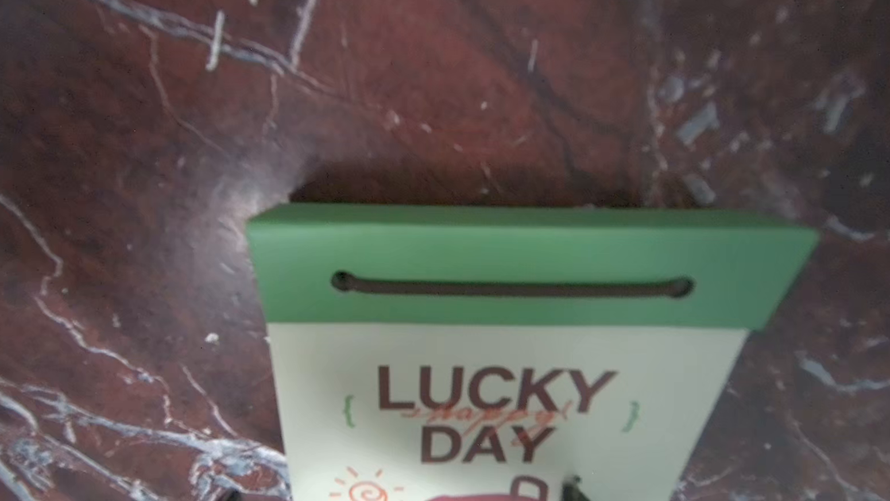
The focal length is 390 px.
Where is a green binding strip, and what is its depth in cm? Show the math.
Pixel: (742, 255)
Opposite edges: (253, 262), (799, 270)
Span in pixels = sqrt((799 - 253)^2 + (270 - 262)^2) = 546 px
Real span ≈ 9.3 cm
Distance = focal length * real span / span in pixels = 390 * 9.3 / 546 = 6.6 cm
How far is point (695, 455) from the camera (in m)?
0.106
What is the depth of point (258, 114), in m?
0.075
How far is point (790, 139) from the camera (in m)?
0.073
